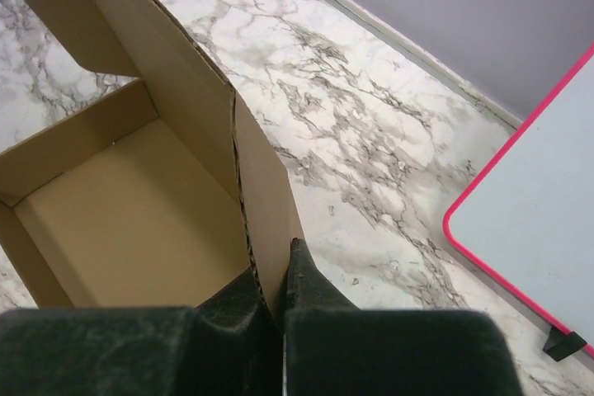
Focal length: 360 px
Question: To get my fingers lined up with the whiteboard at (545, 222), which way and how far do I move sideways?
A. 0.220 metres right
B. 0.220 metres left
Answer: A

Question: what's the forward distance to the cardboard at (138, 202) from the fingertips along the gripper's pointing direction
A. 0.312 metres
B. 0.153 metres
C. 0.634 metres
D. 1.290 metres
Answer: B

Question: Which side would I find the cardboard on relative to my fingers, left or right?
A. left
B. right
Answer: A

